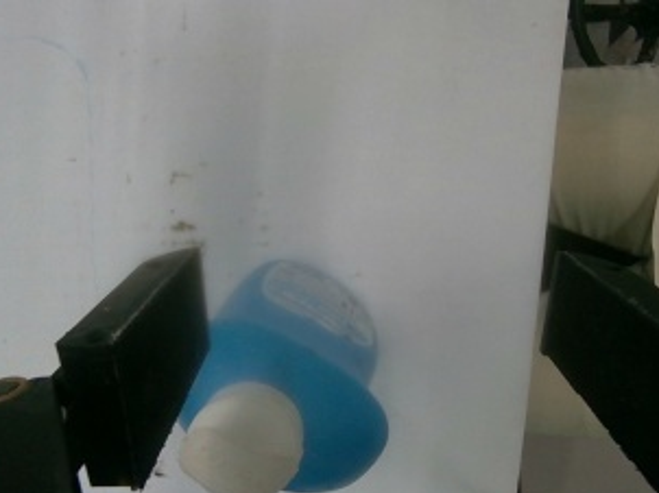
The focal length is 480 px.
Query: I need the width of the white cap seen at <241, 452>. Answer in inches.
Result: approx. 1.2 inches
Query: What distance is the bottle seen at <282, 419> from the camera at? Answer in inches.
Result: approx. 5.3 inches
